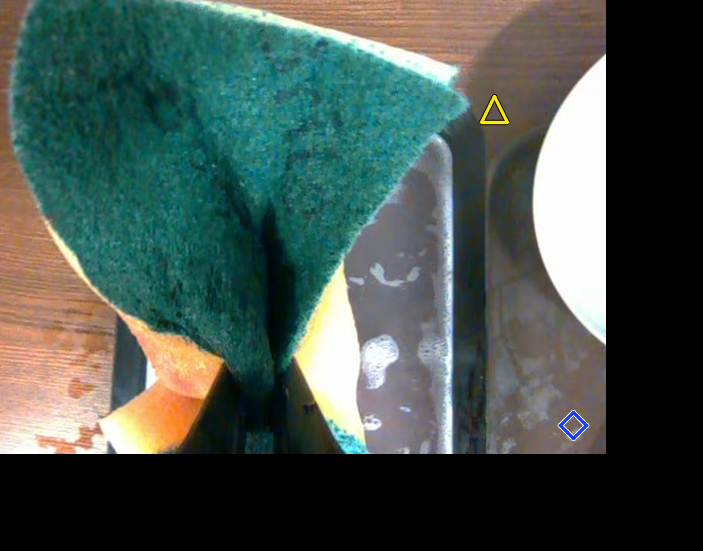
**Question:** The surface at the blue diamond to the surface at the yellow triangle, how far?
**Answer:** 18.2 cm

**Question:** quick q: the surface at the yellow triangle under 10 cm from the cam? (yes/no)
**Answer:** no

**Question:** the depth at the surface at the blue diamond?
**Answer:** 24.1 cm

